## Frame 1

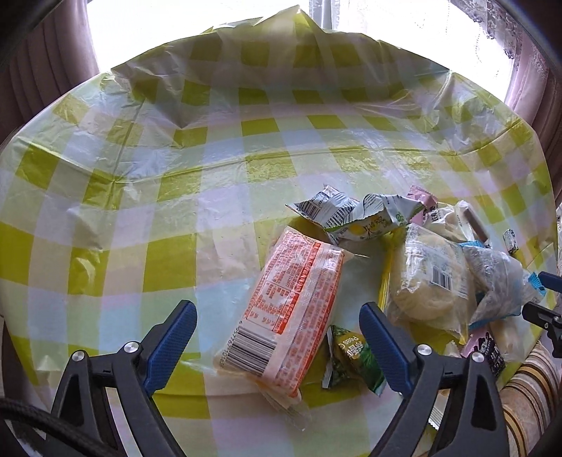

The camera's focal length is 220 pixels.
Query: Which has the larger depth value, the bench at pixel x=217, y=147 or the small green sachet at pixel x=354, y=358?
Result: The bench
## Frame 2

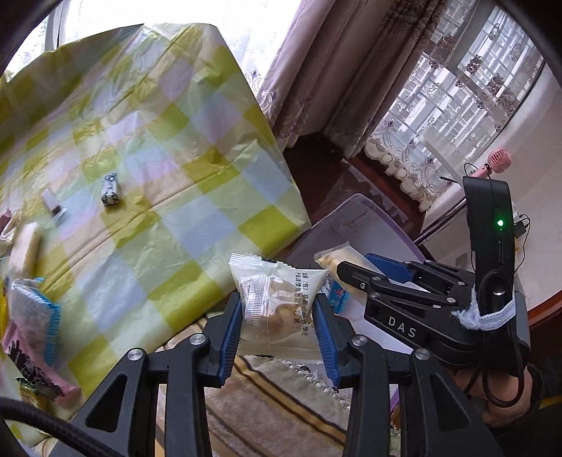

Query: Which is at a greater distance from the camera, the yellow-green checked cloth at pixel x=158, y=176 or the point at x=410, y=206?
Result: The point at x=410, y=206
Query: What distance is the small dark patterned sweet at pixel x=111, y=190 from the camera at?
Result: 17.7 cm
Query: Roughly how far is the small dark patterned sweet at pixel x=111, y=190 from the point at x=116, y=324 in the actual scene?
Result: 13.8 cm
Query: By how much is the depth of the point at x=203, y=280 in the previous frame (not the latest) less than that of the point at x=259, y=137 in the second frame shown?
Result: 7.7 cm
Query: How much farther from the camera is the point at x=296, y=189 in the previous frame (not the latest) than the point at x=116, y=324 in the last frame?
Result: 8.6 cm
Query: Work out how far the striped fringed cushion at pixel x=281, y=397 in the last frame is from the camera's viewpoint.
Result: 11.6 cm
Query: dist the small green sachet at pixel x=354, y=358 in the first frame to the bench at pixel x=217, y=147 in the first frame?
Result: 28.9 cm
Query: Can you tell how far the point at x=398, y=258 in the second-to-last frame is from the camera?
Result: 13.5 cm
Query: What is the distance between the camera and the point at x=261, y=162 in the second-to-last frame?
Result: 25.0 cm
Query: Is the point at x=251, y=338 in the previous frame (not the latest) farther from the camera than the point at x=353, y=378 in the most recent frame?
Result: Yes
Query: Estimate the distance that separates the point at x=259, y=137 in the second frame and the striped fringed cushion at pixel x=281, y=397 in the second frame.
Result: 26.7 cm
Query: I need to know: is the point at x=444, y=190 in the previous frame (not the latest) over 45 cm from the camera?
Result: No
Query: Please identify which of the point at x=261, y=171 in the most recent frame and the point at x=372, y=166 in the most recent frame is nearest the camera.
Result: The point at x=261, y=171 in the most recent frame
